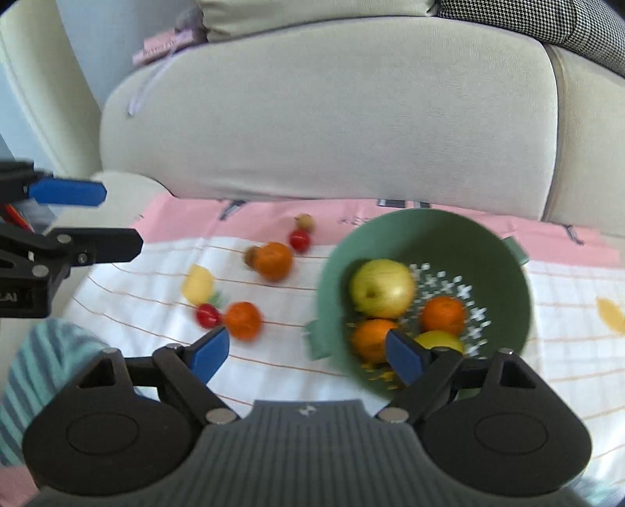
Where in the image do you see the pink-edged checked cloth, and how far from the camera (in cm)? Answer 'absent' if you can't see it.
<273, 351>, 31.2 cm
